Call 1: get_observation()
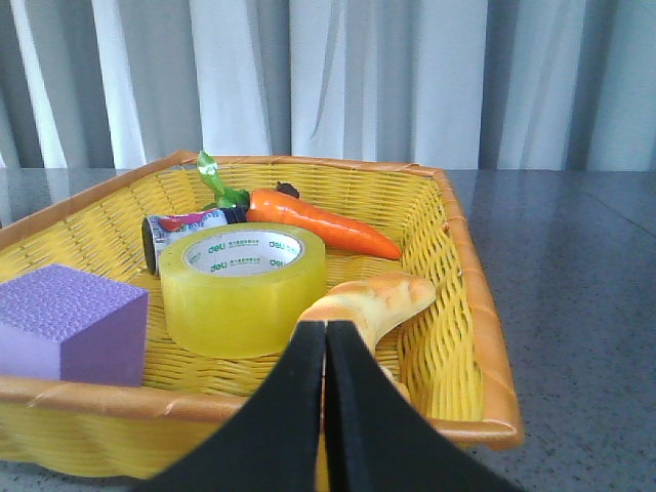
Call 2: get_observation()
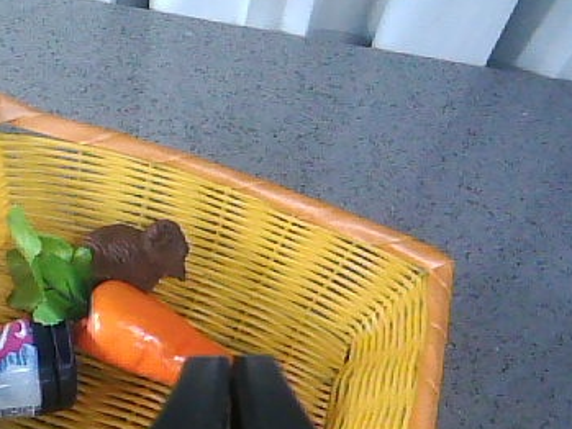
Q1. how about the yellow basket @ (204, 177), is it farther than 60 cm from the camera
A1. No

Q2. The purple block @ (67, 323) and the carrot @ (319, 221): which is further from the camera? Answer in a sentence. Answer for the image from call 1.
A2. Of the purple block @ (67, 323) and the carrot @ (319, 221), the camera is farther from the carrot.

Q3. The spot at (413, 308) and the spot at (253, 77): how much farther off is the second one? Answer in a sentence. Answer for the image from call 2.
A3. From the viewpoint, the spot at (253, 77) is farther than the spot at (413, 308) by approximately 16.1 cm.

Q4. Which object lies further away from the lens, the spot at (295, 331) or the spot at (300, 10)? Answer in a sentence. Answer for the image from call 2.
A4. Of the spot at (295, 331) and the spot at (300, 10), the one with the larger depth is the spot at (300, 10).

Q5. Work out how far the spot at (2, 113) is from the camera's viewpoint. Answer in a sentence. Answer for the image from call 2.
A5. The spot at (2, 113) appears at a camera distance of 44.6 cm.

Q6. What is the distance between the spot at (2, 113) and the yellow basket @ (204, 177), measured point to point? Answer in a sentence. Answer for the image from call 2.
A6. Measured in 3D, the distance from the spot at (2, 113) to the yellow basket @ (204, 177) is 11.9 cm.

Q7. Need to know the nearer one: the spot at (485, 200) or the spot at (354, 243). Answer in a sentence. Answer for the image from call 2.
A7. Of the spot at (485, 200) and the spot at (354, 243), nearest the camera position is the spot at (354, 243).

